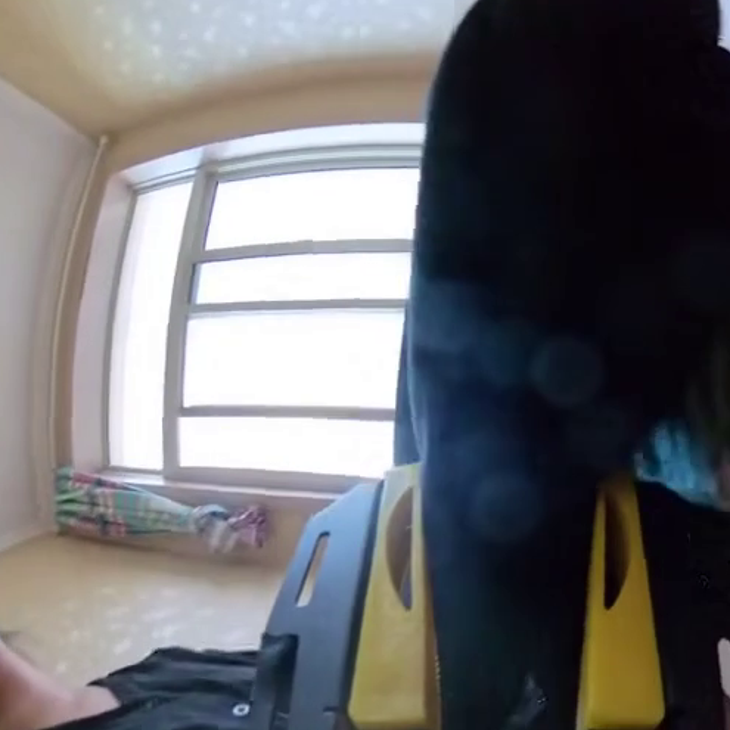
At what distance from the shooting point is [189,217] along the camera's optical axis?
9.634 ft

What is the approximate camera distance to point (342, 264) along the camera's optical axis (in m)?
2.572

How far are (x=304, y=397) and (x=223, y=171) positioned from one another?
1772 mm

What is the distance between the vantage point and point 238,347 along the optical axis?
2743 mm

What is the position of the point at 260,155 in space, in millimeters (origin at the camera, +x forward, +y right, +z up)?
(2815, -782, 1441)

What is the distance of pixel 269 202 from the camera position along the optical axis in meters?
2.809

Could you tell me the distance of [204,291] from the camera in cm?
287.1

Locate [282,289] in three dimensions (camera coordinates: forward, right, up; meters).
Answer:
(2.683, -0.522, 0.473)

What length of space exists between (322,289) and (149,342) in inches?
53.85

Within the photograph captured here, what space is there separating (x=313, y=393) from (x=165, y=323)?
4.192 ft

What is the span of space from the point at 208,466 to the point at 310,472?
0.775 metres

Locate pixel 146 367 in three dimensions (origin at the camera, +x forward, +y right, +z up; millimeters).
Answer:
(2956, -1587, 58)

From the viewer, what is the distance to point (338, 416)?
243.4cm

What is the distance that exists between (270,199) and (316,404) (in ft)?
4.635

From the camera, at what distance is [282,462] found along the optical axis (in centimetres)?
255.3

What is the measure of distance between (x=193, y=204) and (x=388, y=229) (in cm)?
147.5

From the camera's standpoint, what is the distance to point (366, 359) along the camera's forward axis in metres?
2.454

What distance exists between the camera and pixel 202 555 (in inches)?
95.27
